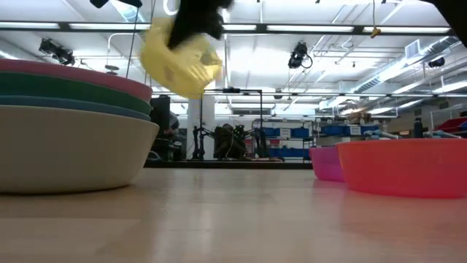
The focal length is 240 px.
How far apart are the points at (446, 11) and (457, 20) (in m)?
0.021
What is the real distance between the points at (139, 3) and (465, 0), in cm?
52.7
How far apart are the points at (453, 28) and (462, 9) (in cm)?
3.1
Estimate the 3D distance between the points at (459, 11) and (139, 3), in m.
0.528
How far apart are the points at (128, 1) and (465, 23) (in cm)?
55.9
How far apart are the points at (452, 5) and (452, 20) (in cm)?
2.2
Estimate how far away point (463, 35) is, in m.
0.363
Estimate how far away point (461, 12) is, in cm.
34.7
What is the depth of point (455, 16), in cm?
35.6
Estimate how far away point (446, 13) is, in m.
0.362
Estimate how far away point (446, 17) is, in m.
0.365
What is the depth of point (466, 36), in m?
0.360
